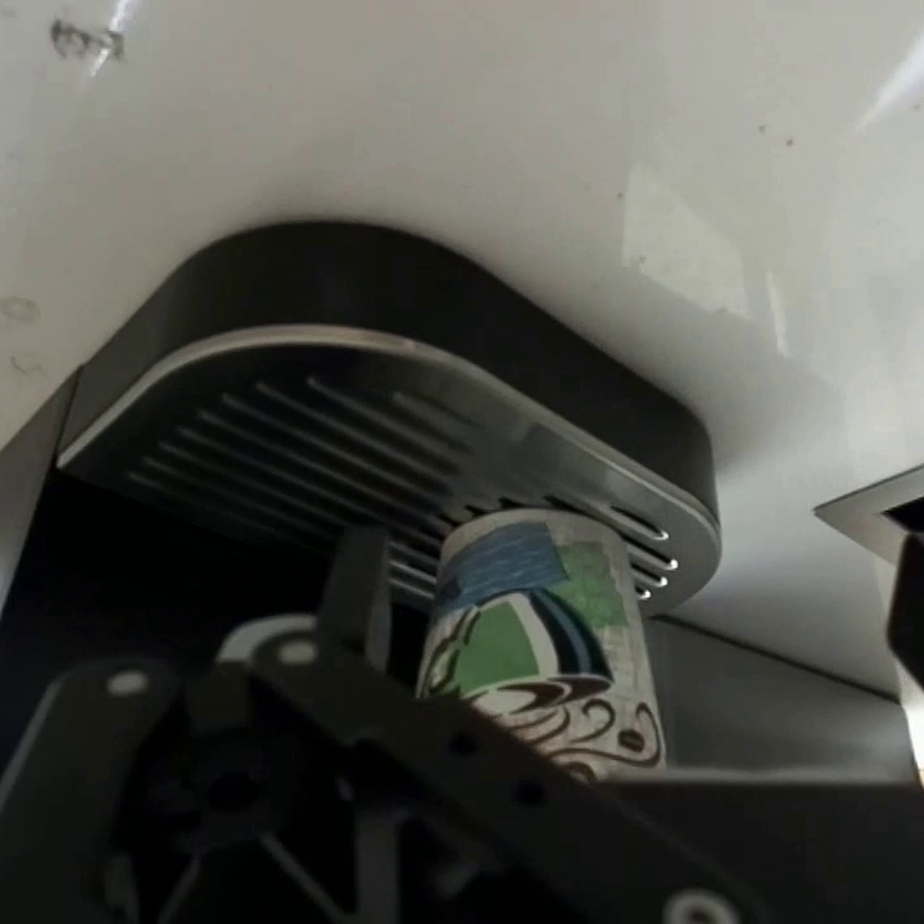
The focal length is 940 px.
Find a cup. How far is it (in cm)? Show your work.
Position in the image: (542, 642)
Edge pixels: (419, 668), (644, 628)
Size in the image = √((644 - 419)² + (668 - 628)²) = 229 px
True size ≈ 6.4 cm
Depth = focal length · true size / size in the image = 940 · 6.4 / 229 = 26.3 cm
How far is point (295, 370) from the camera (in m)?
0.228
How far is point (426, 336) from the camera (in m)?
0.226
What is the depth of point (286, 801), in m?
0.117
